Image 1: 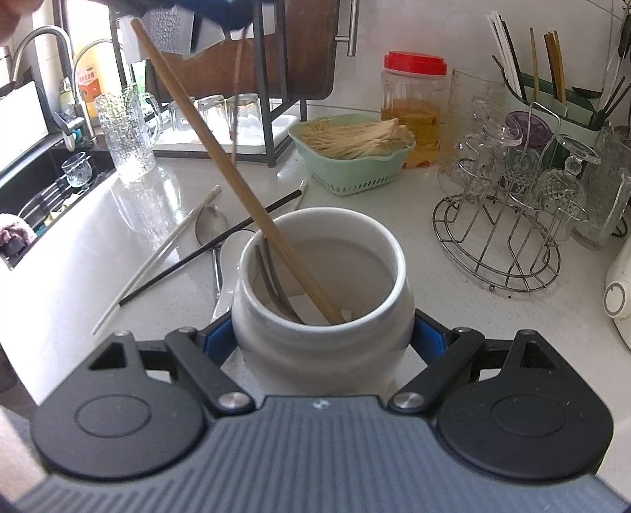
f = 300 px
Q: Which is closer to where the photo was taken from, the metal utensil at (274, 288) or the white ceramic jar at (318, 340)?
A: the white ceramic jar
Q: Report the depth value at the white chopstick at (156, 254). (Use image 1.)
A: 0.294m
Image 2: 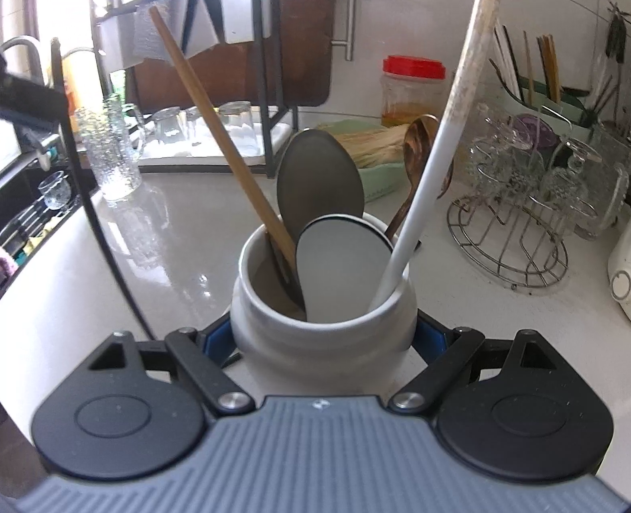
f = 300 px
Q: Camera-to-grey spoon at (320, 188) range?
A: 0.105m
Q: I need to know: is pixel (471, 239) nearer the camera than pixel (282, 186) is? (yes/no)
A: no
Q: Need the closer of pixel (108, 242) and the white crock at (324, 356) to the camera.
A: the white crock at (324, 356)
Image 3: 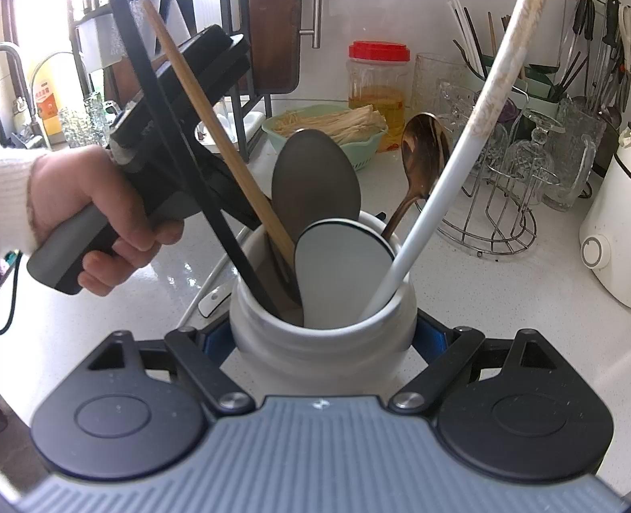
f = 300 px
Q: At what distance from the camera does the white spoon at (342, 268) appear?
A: 0.102m
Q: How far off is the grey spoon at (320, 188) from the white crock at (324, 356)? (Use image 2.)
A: 0.058m
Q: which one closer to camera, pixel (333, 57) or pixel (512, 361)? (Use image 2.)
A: pixel (512, 361)
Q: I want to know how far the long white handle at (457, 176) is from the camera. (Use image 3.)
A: 0.076m
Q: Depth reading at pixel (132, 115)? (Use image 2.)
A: 0.390m
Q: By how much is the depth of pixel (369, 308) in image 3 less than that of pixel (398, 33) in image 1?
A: 0.254m
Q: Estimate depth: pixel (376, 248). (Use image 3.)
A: 0.100m
